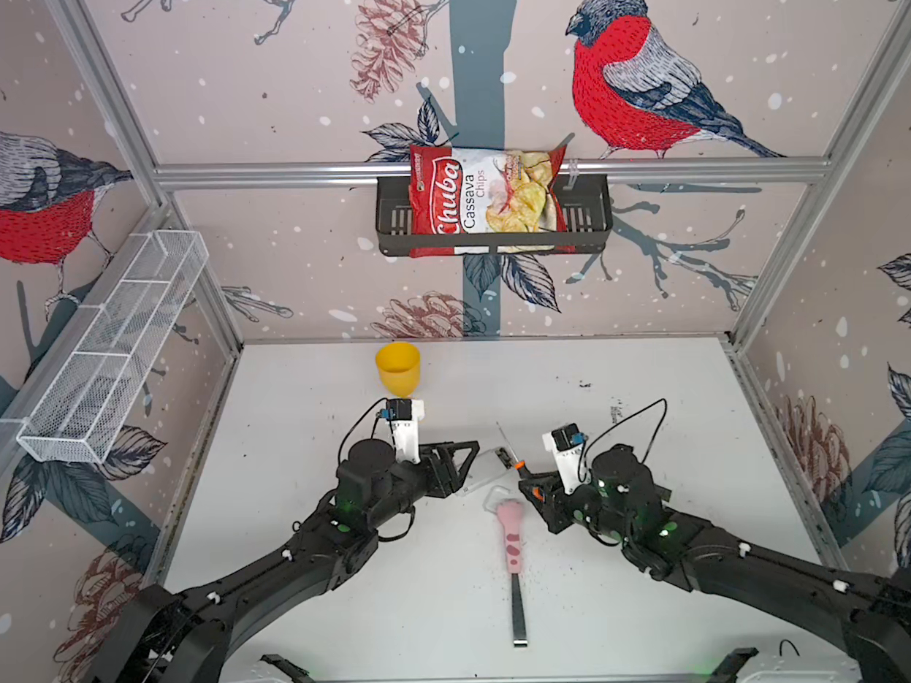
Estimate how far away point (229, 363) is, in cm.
127.3
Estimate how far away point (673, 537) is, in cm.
62.5
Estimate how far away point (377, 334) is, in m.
1.270
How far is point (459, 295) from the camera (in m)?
1.200
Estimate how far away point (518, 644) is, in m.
0.805
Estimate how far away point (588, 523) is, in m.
0.720
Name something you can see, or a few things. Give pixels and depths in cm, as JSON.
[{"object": "white wire mesh shelf", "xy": [153, 270], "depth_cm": 91.9}]
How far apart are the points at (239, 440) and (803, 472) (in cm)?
112.6
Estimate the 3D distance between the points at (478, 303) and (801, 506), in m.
0.756
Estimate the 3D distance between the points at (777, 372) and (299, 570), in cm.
105.2
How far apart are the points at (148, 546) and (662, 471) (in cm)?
95.8
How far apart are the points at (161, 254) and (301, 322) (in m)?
0.344
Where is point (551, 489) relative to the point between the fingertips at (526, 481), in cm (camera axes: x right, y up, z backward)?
2.5, 0.5, 8.3
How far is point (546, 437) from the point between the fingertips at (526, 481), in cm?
11.3
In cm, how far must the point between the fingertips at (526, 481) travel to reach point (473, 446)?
12.1
